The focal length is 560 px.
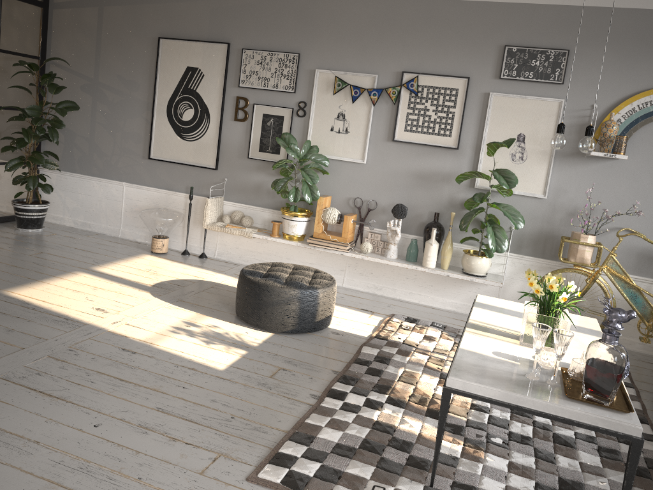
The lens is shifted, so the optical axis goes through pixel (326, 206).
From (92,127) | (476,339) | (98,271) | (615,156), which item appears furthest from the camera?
(92,127)

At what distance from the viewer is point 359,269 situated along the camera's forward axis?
5.21m

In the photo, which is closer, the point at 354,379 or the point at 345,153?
the point at 354,379

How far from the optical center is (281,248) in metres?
5.46

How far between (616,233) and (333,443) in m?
2.97

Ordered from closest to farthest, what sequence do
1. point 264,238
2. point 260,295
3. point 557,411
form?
point 557,411
point 260,295
point 264,238

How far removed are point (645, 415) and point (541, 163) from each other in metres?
2.03

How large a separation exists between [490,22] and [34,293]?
13.4 ft

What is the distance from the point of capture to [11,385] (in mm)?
2758

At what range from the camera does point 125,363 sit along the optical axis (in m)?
3.14

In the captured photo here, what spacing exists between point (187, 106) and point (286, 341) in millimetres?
2898

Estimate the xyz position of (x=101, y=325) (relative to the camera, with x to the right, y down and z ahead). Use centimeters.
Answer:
(-145, 77, 363)

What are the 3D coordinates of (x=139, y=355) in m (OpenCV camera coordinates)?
(-1.08, 0.86, 3.27)

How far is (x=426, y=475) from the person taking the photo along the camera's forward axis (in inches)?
95.4

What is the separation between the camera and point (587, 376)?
221 centimetres

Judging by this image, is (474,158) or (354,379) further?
(474,158)

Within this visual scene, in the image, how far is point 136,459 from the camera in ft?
7.56

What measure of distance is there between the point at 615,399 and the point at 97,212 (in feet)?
17.7

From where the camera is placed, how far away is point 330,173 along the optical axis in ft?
17.2

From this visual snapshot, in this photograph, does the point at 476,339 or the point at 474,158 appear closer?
the point at 476,339

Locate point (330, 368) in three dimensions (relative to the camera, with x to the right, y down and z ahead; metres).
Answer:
(0.02, 0.98, 3.43)

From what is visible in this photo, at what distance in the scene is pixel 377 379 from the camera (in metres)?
3.31

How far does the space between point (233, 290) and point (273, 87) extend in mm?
1940
